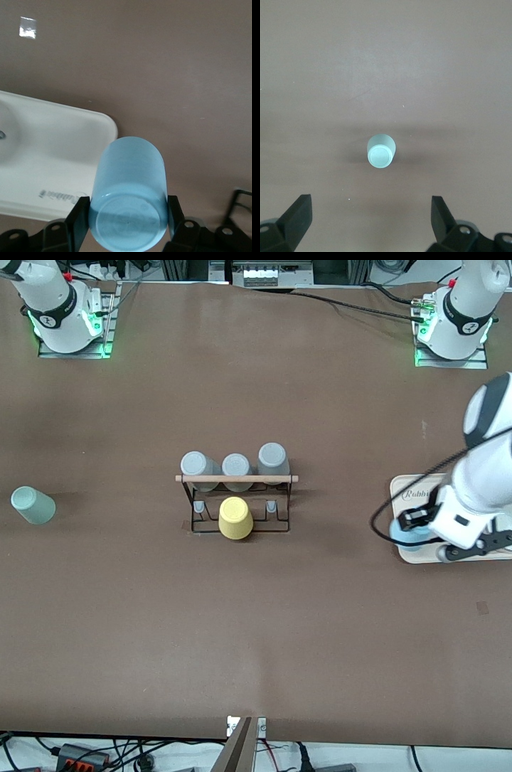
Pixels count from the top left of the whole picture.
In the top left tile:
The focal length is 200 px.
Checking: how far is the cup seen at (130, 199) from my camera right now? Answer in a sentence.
The distance from the camera to the cup seen at (130, 199) comes out to 133 mm.

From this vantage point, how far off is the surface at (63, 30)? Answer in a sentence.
In camera coordinates, the surface at (63, 30) has a depth of 334 mm.

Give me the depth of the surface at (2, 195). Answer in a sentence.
The z-distance from the camera to the surface at (2, 195) is 387 mm.

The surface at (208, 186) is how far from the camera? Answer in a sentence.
The estimated depth of the surface at (208, 186) from the camera is 379 mm.

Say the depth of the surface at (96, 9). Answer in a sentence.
The depth of the surface at (96, 9) is 327 mm.

